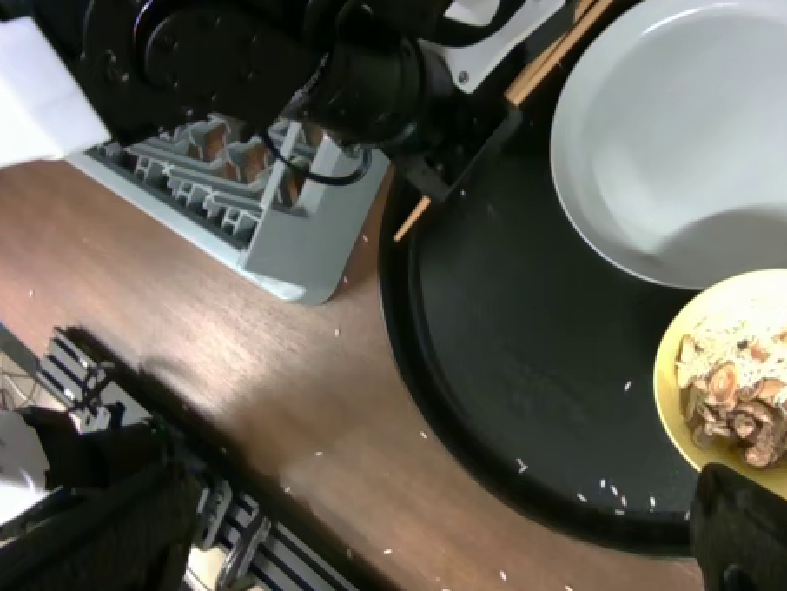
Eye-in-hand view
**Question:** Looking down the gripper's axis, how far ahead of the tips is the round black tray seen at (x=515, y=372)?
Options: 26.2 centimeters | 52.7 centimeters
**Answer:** 26.2 centimeters

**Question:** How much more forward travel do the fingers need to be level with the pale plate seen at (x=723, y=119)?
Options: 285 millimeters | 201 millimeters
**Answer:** 285 millimeters

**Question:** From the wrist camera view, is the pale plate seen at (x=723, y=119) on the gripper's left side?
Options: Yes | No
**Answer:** No

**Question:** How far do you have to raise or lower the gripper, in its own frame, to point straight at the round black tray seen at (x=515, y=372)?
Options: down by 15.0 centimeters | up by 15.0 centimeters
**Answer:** down by 15.0 centimeters

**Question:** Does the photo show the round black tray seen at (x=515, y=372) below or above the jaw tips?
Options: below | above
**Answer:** above

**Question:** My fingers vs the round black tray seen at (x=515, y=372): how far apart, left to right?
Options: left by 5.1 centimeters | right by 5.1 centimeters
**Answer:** right by 5.1 centimeters

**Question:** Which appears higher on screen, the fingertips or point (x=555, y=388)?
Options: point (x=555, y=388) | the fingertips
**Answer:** point (x=555, y=388)

